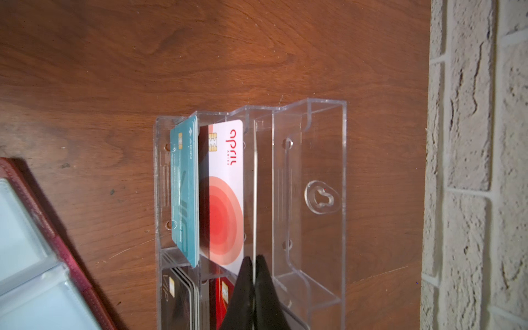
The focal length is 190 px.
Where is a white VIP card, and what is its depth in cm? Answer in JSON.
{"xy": [220, 141], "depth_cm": 11.2}
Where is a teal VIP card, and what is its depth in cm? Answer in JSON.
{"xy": [184, 133], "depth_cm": 12.1}
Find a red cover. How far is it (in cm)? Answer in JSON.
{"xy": [99, 315], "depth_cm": 13.9}
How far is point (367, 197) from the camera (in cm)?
24.5
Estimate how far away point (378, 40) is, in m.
0.247
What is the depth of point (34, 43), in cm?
12.7
